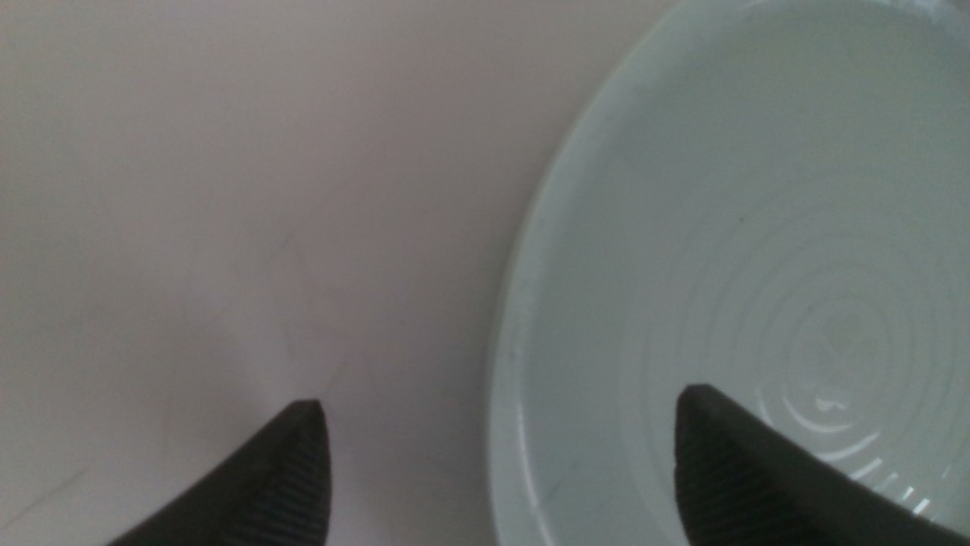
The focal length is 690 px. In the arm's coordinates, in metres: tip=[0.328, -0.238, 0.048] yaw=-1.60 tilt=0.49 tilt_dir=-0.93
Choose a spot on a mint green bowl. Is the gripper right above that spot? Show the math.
Mint green bowl: at (758, 228)
Where the gripper would land: (472, 427)
Offset right in the picture ≈ 0.072 m
Offset up in the picture ≈ 0.037 m
Picture right, in the arm's axes = (cos(yaw), sin(yaw)) = (cos(-1.60), sin(-1.60)) = (-0.029, -1.000)
Picture up, in the arm's axes = (-sin(yaw), cos(yaw)) = (1.000, -0.029)
Move = offset right * picture right + offset up * picture up = 0.072 * (-0.029, -1.000) + 0.037 * (1.000, -0.029) = (0.035, -0.073) m
New position = tip + move = (0.328, -0.238) + (0.035, -0.073) = (0.363, -0.311) m
Length of the move = sqrt(0.035^2 + (-0.073)^2) = 0.081 m
Lined up (within 0.02 m)? 0.081 >= 0.02, so no
